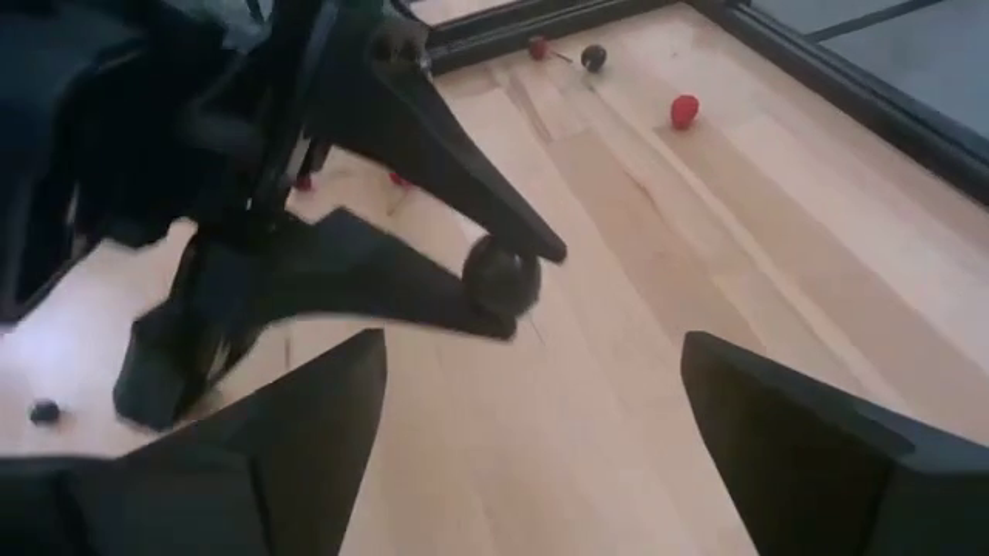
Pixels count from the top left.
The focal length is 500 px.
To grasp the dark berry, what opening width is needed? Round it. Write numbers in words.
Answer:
Two centimetres.
